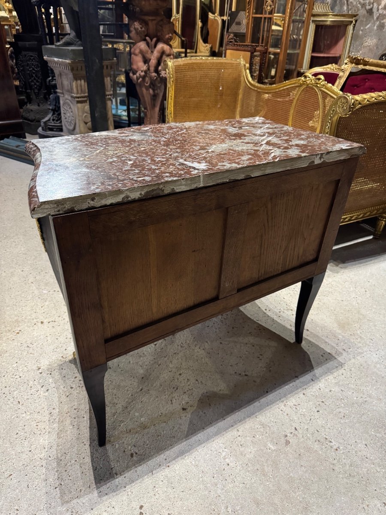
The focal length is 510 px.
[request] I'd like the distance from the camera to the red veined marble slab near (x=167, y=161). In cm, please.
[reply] 132.0 centimeters
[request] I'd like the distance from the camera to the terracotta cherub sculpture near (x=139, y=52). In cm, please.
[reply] 342.7 centimeters
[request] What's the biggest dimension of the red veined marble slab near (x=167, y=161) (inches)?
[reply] 34.5 inches
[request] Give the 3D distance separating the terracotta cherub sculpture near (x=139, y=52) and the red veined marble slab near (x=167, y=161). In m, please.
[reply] 2.408 meters
